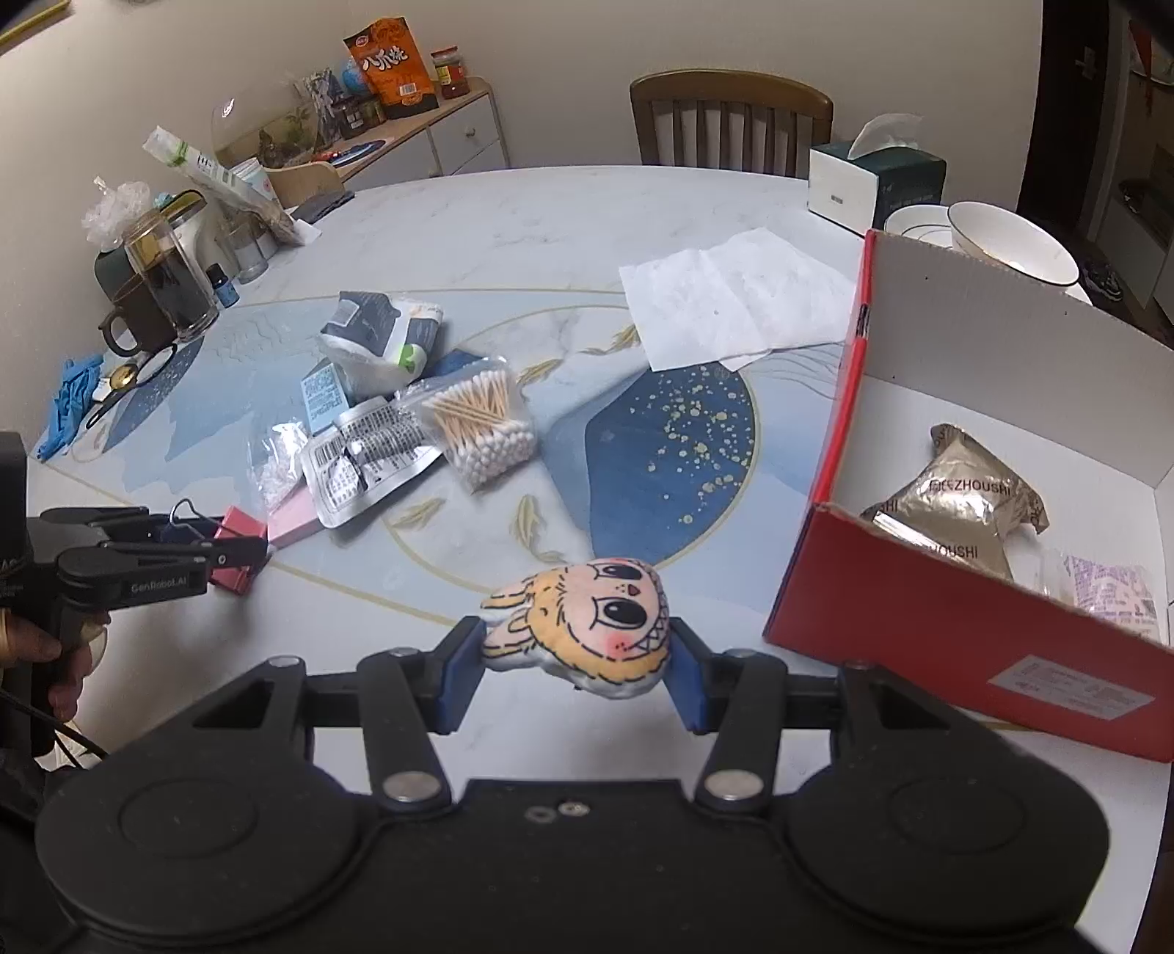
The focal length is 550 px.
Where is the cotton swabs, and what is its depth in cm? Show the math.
Pixel: (485, 425)
Endpoints: (434, 445), (521, 391)
Span in the image = sqrt((521 - 434)^2 + (445 - 391)^2) = 102 px
Actual span ≈ 6.4 cm
Distance = focal length * actual span / span in the image = 550 * 6.4 / 102 = 34.5 cm
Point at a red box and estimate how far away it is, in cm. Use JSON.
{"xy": [916, 630], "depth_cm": 16.8}
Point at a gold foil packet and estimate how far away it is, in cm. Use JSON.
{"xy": [962, 505], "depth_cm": 22.5}
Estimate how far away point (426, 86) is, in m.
0.932
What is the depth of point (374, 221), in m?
0.629
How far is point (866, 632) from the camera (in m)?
0.188
